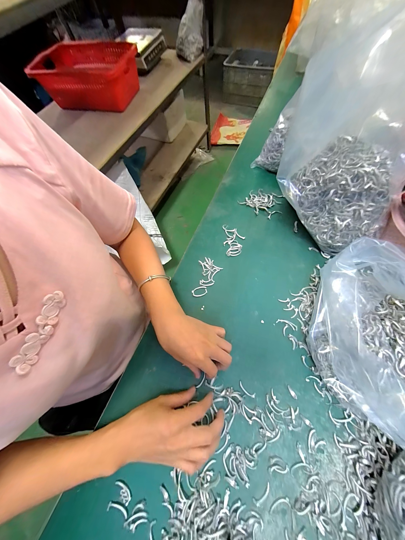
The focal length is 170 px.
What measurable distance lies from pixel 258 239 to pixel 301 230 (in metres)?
0.099

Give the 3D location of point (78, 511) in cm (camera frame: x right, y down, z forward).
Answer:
(-16.9, 32.9, 23.3)

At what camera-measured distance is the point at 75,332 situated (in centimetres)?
18.2

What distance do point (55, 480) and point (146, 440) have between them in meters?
0.109

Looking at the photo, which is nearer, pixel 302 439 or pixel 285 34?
pixel 302 439

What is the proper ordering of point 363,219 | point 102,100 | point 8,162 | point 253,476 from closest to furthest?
point 8,162 < point 253,476 < point 363,219 < point 102,100

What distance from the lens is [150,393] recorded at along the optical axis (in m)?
0.287

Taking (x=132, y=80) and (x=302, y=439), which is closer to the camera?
(x=302, y=439)

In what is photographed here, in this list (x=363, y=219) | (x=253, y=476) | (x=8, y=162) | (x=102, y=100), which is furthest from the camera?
(x=102, y=100)

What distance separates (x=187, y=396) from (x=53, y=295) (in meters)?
0.232

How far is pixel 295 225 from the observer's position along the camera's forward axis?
0.392m

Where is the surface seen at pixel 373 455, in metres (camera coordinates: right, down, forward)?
(0.236, 0.256, 0.236)

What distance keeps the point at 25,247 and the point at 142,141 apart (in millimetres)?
1670

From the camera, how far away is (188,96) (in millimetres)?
1783

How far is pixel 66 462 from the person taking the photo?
20.4cm

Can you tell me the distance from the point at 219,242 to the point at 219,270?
0.228 feet

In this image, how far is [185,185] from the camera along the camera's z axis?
5.011 feet

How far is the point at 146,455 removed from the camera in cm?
21.4

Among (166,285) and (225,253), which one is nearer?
(166,285)

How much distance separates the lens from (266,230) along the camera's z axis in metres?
0.397

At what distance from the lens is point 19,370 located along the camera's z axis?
149mm

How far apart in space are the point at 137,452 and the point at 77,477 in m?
0.071

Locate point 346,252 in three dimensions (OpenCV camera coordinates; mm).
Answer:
(202, -24, 239)
